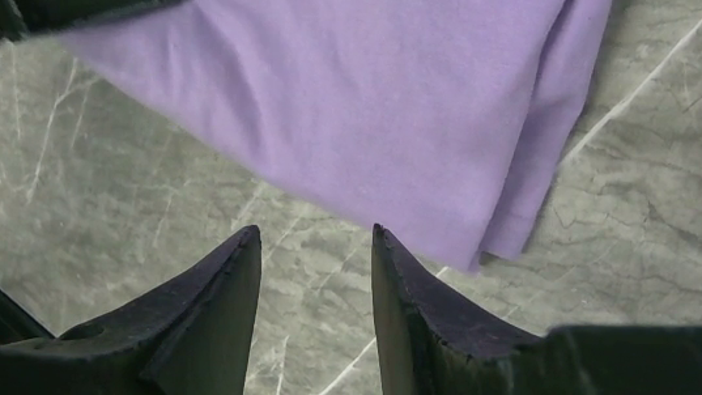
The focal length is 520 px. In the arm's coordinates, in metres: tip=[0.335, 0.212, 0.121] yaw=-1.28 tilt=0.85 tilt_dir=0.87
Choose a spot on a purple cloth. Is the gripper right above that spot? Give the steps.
Purple cloth: at (383, 41)
Where the gripper would land: (431, 183)
Offset right in the image ≈ -0.023 m
Offset up in the image ≈ 0.060 m
Image right, in the arm's axes = (cos(yaw), sin(yaw)) = (cos(-1.28), sin(-1.28)) = (0.287, -0.958)
Image up, in the arm's axes = (-sin(yaw), cos(yaw)) = (0.958, 0.287)
Move = offset right × image right + offset up × image up = -0.023 × (0.287, -0.958) + 0.060 × (0.958, 0.287) = (0.051, 0.039) m
Goal = tip + move = (0.335, 0.212) + (0.051, 0.039) = (0.386, 0.251) m
Length of the move = √(0.051² + 0.039²) = 0.064 m
Lined up (within 0.02 m)? 0.064 ≥ 0.02, so no
